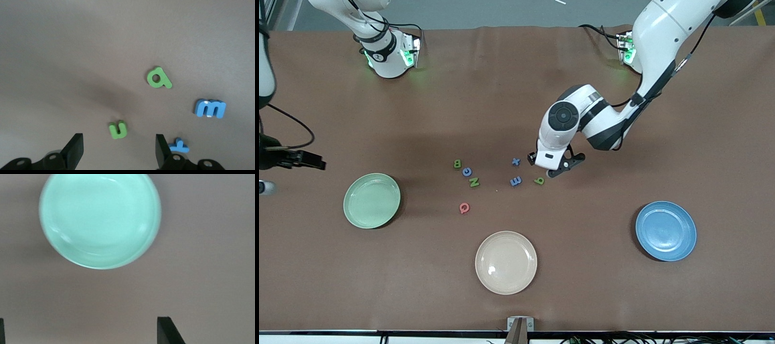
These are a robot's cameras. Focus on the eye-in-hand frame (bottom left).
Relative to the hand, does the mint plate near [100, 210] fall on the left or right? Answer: right
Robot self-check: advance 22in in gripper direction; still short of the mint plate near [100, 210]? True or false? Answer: False
